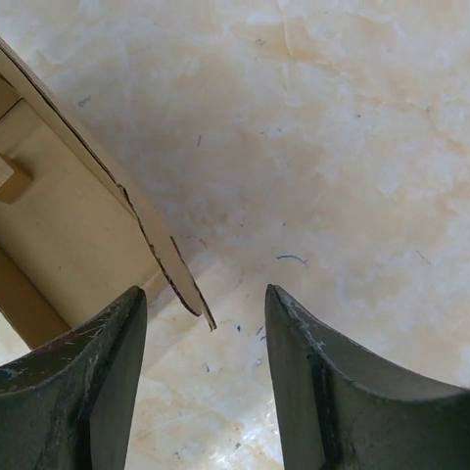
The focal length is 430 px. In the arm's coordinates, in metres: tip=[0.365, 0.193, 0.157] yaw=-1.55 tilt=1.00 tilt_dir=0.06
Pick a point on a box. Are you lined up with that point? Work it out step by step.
Box: pixel (33, 205)
Going straight down, the gripper lands at: (223, 295)
Error right in the image ≈ -0.137 m
Error up in the image ≈ 0.065 m
Image right, in the arm's axes = (cos(yaw), sin(yaw)) = (cos(-1.55), sin(-1.55)) = (0.021, -1.000)
Image up, in the arm's axes = (-sin(yaw), cos(yaw)) = (1.000, 0.021)
Move = error right × image right + error up × image up = -0.137 × (0.021, -1.000) + 0.065 × (1.000, 0.021) = (0.062, 0.138) m
Target = tip + move = (0.365, 0.193) + (0.062, 0.138) = (0.427, 0.331) m
Distance to move = √(0.062² + 0.138²) = 0.151 m
Lined up (within 0.02 m)? 0.151 ≥ 0.02, so no
